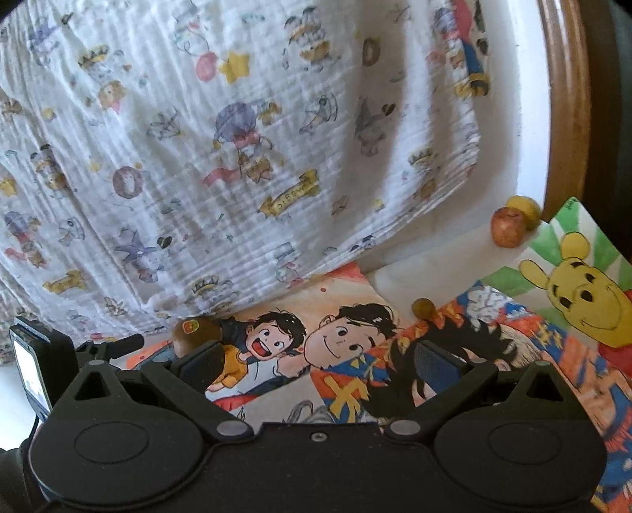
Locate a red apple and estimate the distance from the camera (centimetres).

x=508, y=226, 38.9 cm

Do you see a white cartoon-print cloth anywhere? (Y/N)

Y

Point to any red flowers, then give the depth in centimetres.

not in this picture

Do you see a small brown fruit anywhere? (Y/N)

Y

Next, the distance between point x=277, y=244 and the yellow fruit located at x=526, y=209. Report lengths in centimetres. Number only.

41.8

